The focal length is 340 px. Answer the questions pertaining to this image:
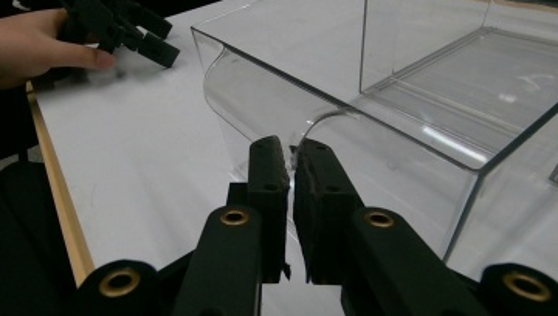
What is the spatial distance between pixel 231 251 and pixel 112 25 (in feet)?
1.055

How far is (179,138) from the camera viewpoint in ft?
0.873

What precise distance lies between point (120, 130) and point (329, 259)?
0.831ft

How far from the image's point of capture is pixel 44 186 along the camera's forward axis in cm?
30.8

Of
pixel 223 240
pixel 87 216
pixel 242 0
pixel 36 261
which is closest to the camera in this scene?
pixel 223 240

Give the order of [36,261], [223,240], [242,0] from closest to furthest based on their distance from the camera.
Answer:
[223,240]
[36,261]
[242,0]

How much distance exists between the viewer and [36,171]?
12.84 inches

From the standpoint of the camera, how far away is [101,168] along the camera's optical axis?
24.6 cm

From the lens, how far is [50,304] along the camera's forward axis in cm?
21.8

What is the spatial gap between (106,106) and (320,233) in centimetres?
30.3

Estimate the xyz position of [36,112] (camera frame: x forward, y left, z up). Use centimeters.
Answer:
(32.6, 24.7, 4.7)

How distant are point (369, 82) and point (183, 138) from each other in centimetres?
15.7

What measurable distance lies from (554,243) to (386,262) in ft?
0.541

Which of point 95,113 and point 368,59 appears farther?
point 95,113

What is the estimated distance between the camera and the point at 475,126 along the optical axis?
0.800 feet

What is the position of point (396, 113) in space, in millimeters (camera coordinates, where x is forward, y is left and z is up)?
(264, -89, 34)

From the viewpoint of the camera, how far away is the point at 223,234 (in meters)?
0.067

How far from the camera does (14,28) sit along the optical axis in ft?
0.997

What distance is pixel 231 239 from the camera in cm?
6.6

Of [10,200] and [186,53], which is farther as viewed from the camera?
[186,53]

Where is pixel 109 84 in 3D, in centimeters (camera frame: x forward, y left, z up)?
(35.0, 18.2, 7.9)

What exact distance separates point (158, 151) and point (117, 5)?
0.217 metres

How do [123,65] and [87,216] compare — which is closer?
[87,216]
